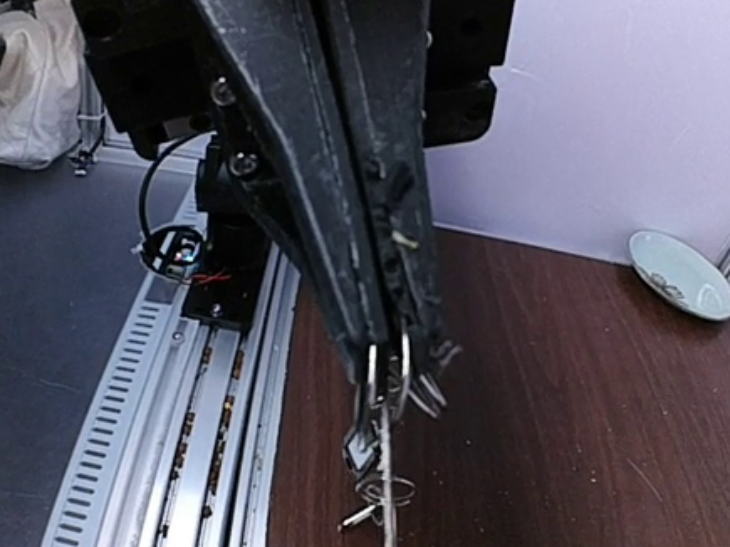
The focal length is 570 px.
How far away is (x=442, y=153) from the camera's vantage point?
760mm

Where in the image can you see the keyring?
[365,452]

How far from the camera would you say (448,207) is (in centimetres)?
81.0

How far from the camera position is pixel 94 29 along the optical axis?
0.099 metres

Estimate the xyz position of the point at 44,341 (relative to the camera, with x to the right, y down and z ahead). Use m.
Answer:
(-0.292, 0.060, 0.461)

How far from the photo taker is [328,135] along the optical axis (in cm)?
8.2

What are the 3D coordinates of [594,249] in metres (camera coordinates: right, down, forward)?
(0.363, -0.040, 0.852)

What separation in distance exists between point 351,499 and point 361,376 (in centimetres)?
37.3

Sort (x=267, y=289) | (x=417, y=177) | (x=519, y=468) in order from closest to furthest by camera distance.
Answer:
(x=417, y=177)
(x=519, y=468)
(x=267, y=289)

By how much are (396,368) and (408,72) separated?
0.045 meters

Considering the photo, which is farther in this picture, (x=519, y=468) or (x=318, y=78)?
(x=519, y=468)

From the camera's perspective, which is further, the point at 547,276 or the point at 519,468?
the point at 547,276

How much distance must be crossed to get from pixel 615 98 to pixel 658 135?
95 millimetres

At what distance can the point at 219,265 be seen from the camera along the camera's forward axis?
0.570m

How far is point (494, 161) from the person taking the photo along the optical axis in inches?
30.05

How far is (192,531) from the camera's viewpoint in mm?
367

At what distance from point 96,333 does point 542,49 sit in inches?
23.85

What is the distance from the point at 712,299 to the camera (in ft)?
2.421
